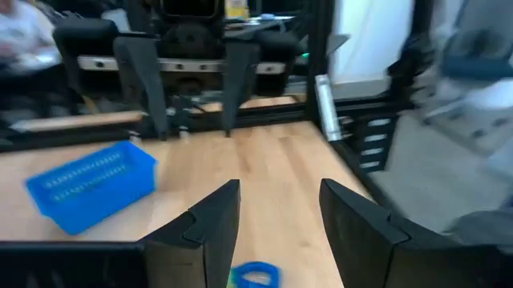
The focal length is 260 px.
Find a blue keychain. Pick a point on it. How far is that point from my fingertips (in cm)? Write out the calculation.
Where the fingertips would meet: pixel (282, 191), depth ≈ 11.0 cm
Blue keychain: pixel (252, 267), depth ≈ 30.2 cm
Forward = object depth - fingertip depth = 30.2 - 11.0 = 19.2 cm
Right of the fingertips ≈ -1.8 cm
Down from the fingertips ≈ 12.2 cm
Distance = √(forward² + right² + down²) = √(19.2² + (-1.8)² + 12.2²) = 22.8 cm
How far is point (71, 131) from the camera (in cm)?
61.3
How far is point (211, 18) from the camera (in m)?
0.21
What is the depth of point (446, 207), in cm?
148.3
